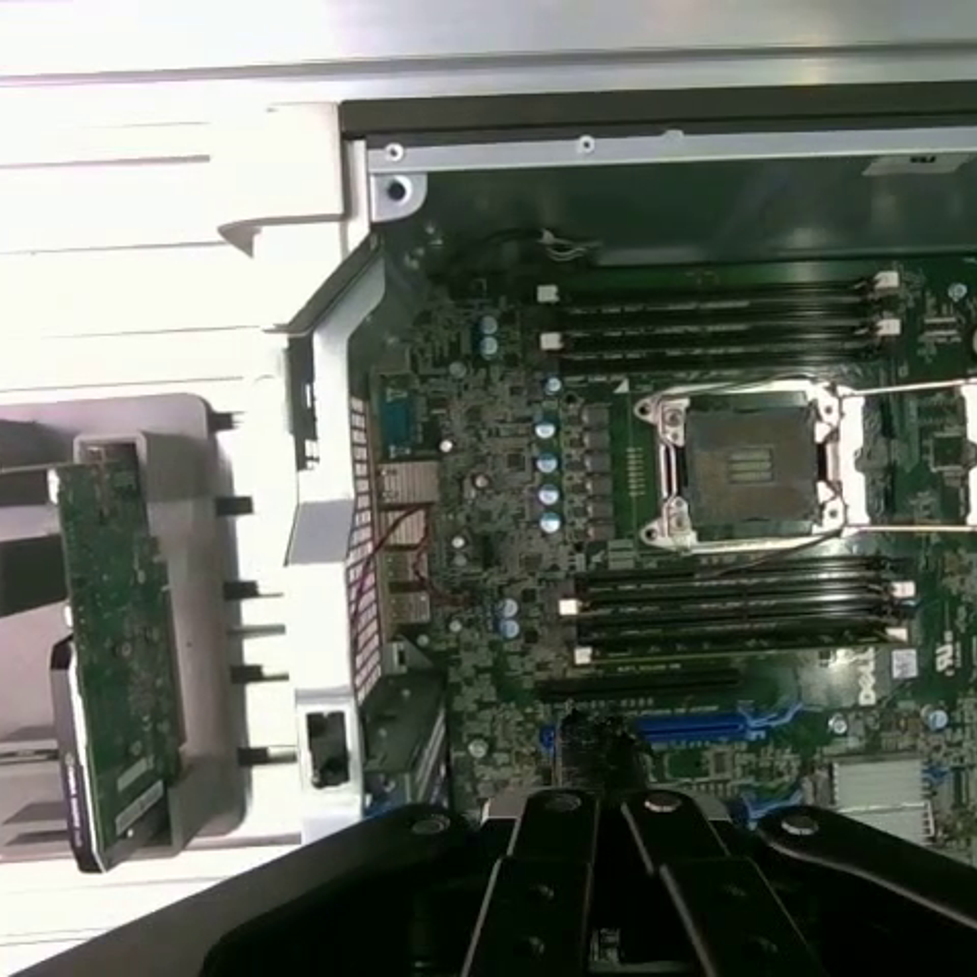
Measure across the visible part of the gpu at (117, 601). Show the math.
Physical span: about 16.4 cm
Endpoints: (115, 442), (122, 855)
Span in pixels = sqrt((122 - 115)^2 + (855 - 442)^2) = 413 px
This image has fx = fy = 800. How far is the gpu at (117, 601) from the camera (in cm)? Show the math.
Distance from the camera = focal length * physical span / span in pixels = 800 * 16.4 / 413 = 31.8 cm
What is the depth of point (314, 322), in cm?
22.2
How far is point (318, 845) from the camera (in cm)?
9.5
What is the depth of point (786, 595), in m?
0.361
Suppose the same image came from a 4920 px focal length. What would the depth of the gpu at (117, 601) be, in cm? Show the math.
Distance from the camera = focal length * physical span / span in pixels = 4920 * 16.4 / 413 = 195.4 cm
